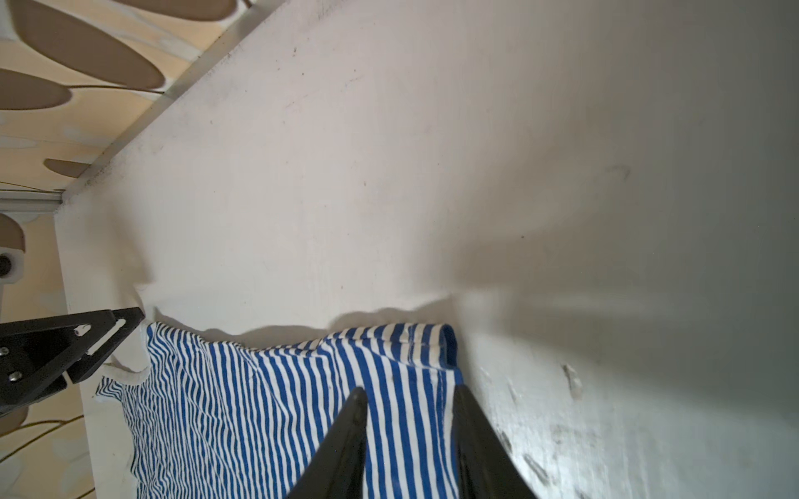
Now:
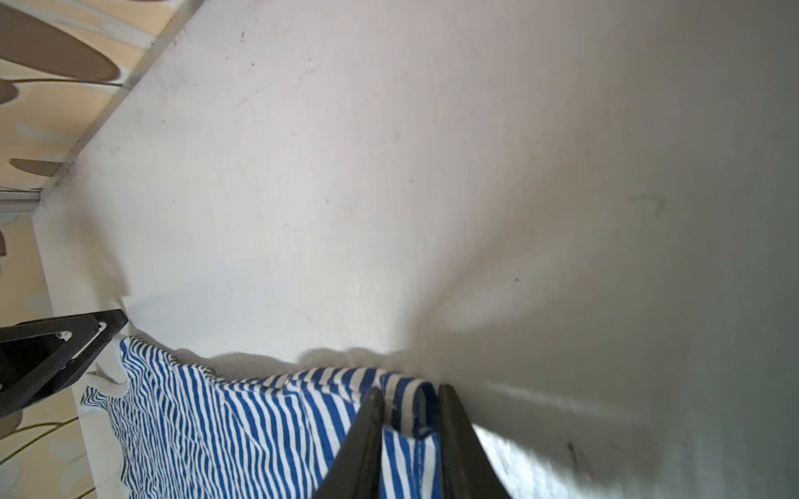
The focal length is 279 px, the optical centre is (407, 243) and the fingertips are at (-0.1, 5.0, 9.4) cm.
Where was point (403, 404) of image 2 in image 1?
[430, 343]
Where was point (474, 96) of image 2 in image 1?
[490, 97]
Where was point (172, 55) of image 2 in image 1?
[225, 66]
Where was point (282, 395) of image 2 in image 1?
[315, 356]
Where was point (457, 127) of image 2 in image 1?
[476, 121]
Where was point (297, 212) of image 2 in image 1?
[336, 195]
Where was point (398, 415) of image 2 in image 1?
[425, 352]
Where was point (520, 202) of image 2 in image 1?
[524, 175]
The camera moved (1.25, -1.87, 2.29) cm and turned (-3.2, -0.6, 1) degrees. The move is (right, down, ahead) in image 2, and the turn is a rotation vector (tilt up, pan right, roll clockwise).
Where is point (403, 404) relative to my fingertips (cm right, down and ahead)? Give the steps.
Same point in image 1: (430, 343)
Lens distortion: small
Corrected for the turn = (430, 343) rotated by (3.2, 0.6, -1) degrees = (434, 325)
Shift in y = 325 − 404 = -79 px
Pixels from centre = 325 − 243 = 82 px
Depth = (focal length × move down − pixels from centre × move ahead) ÷ shift = (279 × (-1.87) − 82 × 2.29) ÷ (-79) = (-521.73 − 187.78) ÷ (-79) = -709.51 ÷ (-79) = 9.0 cm
Right of the camera ≈ -0.1 cm
Down from the camera ≈ 4.9 cm
Offset = (right, down, depth) − fingertips = (-0.1, 4.9, 9.0) − (-0.1, 5.0, 9.4) = (0.0, -0.1, -0.4) cm
Between the fingers? yes
